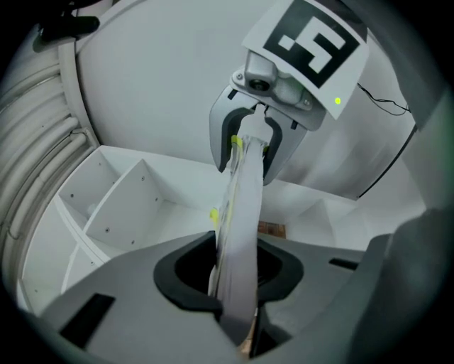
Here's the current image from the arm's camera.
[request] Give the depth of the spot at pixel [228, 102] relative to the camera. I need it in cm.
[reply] Looks like 10.1 cm.
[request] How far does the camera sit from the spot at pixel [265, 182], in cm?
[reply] Depth: 14.2 cm.
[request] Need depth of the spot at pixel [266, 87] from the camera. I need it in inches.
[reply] Somewhere near 3.0 in.
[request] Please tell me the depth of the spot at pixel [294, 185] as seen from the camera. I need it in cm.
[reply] Its depth is about 28.6 cm.
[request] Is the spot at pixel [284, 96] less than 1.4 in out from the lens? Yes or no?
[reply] No
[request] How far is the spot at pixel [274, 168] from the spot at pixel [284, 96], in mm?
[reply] Best guess: 80 mm.
